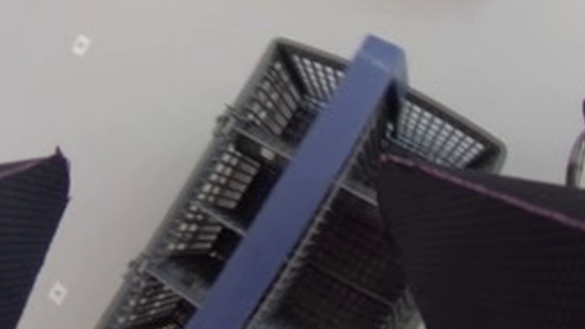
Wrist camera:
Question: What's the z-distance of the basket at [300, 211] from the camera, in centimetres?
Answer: 18.1 centimetres

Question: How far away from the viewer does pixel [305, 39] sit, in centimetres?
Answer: 41.4 centimetres

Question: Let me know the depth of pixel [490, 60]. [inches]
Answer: 15.2 inches

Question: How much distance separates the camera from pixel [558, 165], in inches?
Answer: 14.4 inches

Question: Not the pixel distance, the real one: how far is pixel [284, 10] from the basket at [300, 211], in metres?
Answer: 0.281 metres

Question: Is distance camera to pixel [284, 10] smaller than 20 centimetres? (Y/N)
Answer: N

